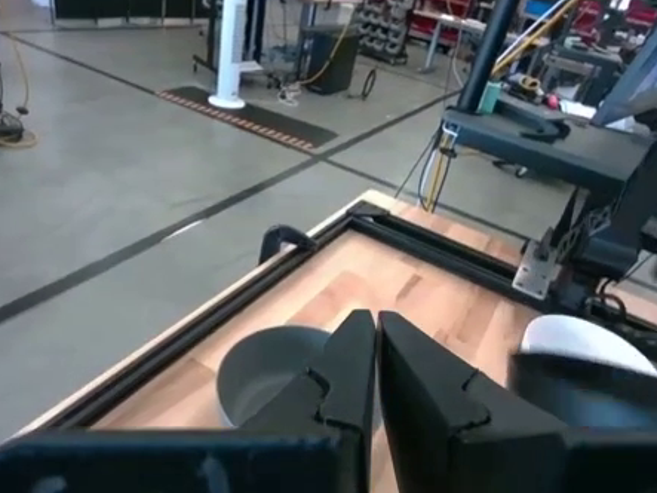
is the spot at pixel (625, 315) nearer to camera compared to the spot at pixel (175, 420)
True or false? False.
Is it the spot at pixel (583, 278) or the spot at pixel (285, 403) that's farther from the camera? spot at pixel (583, 278)
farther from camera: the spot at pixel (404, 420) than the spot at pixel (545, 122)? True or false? False.
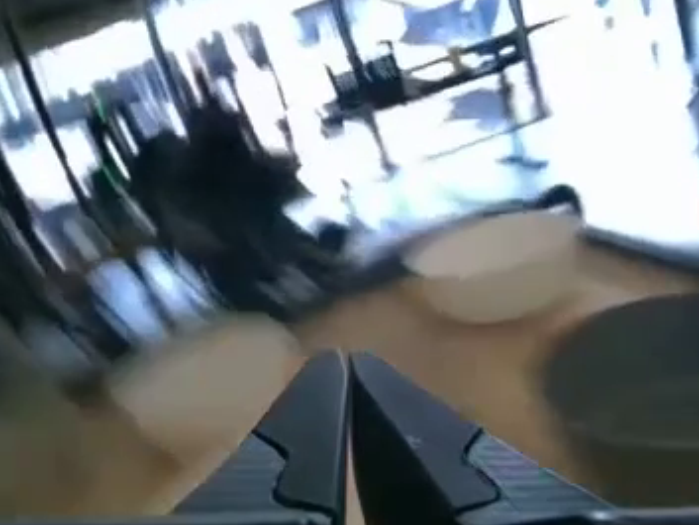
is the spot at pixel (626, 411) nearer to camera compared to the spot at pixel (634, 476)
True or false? False.
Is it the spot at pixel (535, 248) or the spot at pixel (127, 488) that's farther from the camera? spot at pixel (535, 248)
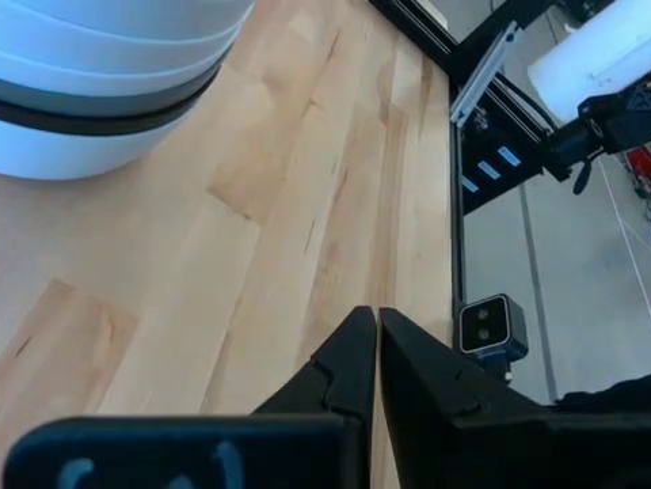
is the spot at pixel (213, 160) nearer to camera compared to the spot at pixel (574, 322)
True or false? True.
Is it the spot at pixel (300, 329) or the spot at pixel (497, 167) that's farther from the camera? spot at pixel (497, 167)
